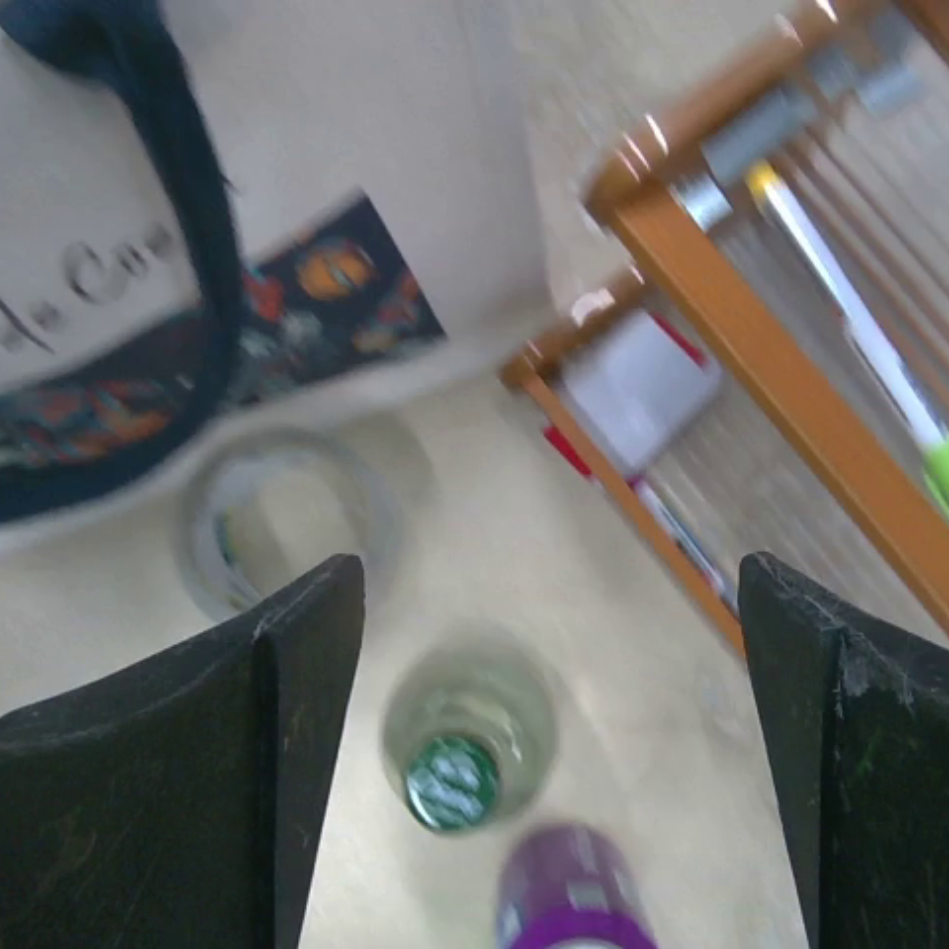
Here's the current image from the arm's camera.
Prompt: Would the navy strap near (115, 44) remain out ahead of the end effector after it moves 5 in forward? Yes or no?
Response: No

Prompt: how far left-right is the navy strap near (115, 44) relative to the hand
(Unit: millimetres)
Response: Left: 73 mm

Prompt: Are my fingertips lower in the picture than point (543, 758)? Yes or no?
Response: No

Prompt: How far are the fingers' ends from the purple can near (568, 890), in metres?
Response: 0.200 m

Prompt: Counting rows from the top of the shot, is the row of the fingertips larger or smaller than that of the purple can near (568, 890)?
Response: Smaller

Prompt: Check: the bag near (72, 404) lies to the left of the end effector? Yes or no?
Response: Yes

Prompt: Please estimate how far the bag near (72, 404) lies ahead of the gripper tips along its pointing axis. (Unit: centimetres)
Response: 6.5 cm

